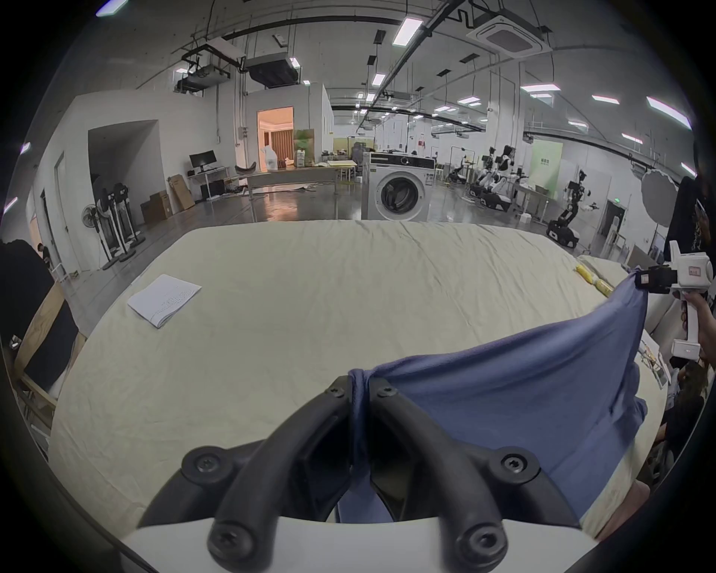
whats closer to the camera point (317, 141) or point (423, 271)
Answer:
point (423, 271)
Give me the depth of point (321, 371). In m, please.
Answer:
0.294 metres
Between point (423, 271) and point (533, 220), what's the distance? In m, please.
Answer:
5.434 metres
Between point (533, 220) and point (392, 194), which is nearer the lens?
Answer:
point (392, 194)
